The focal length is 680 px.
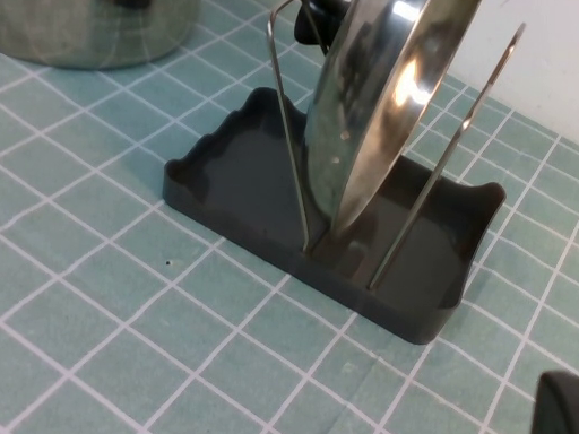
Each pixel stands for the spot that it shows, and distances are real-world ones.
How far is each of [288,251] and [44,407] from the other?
0.16m

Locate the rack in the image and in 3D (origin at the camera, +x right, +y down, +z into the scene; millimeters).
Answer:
(235,184), at (-37, -22, 474)

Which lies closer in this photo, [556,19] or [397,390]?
[397,390]

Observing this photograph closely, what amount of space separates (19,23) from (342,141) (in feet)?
0.91

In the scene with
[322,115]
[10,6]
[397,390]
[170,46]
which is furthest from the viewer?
[170,46]

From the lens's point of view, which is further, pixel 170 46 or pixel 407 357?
pixel 170 46

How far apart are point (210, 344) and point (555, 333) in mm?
230

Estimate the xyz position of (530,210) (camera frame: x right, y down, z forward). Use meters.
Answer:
(0.190, -0.005, 0.537)

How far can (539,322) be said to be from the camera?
0.45 meters

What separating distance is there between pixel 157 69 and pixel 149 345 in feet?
0.85

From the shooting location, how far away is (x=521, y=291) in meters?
0.47

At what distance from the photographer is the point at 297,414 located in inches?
14.25

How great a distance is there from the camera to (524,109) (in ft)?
2.12

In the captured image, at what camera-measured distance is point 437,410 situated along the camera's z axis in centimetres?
38.4

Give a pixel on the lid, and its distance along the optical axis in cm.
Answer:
(388, 77), 30.0 cm

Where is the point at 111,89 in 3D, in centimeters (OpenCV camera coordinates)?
(-13.1, -9.4, 51.7)

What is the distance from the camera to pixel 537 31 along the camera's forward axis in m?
0.61

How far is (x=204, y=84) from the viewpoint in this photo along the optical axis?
1.807 ft

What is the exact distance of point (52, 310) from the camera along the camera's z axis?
0.37 meters
